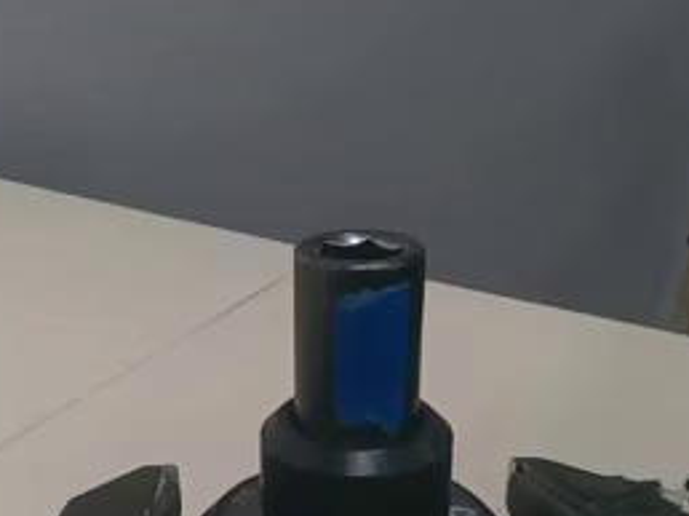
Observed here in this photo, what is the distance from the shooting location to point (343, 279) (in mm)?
81

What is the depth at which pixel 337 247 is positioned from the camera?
0.272 feet

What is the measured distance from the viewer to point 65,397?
41.9 cm

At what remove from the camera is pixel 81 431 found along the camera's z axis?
39.4 centimetres

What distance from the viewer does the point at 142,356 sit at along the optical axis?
457 millimetres

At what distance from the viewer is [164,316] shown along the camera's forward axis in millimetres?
498
